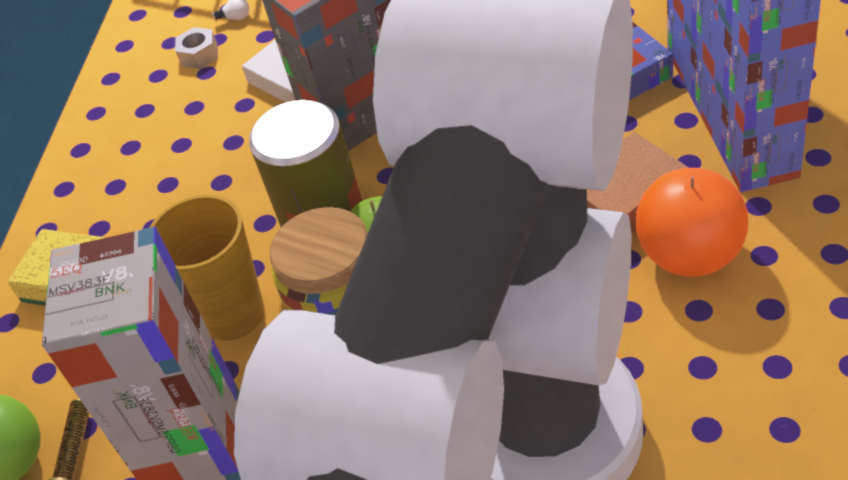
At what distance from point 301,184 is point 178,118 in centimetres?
26.5

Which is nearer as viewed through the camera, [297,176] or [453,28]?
[453,28]

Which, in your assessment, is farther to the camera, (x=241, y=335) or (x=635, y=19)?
(x=635, y=19)

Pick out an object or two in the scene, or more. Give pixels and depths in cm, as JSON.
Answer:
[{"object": "can", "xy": [303, 160], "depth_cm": 88.4}, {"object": "cup", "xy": [220, 276], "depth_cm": 84.9}]

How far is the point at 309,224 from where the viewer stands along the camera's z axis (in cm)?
83.7

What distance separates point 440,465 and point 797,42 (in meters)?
0.460

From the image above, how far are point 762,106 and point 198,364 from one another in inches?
18.06

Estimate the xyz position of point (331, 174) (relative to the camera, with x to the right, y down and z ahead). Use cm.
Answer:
(-7.4, -5.2, 90.7)

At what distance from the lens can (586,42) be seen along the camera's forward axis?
53.7 centimetres

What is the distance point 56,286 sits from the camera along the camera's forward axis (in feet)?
2.262

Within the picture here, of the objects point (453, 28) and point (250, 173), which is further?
point (250, 173)

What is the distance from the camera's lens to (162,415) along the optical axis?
72.8cm

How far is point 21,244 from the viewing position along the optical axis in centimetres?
103.0

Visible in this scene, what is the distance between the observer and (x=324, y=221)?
83.7 centimetres

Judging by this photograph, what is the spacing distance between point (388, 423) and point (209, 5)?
0.793 m

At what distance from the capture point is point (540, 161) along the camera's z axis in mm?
561

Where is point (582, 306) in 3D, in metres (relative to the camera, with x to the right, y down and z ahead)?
(0.087, 0.036, 0.623)

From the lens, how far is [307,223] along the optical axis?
83.8cm
